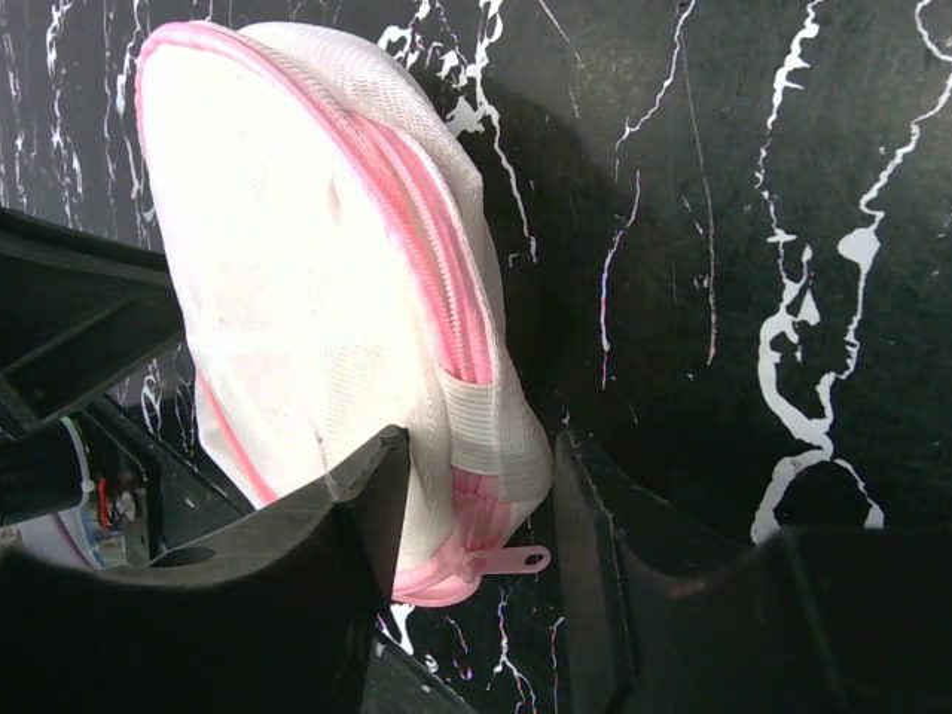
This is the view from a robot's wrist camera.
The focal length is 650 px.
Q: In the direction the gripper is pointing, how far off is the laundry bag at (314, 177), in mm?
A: About 33 millimeters, forward only.
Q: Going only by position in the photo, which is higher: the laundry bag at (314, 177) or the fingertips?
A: The laundry bag at (314, 177) is higher in the photo.
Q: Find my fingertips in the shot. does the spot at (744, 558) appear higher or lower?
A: In the shot, the spot at (744, 558) appears lower than the fingertips.
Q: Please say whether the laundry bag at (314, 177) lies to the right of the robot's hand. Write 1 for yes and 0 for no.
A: 0
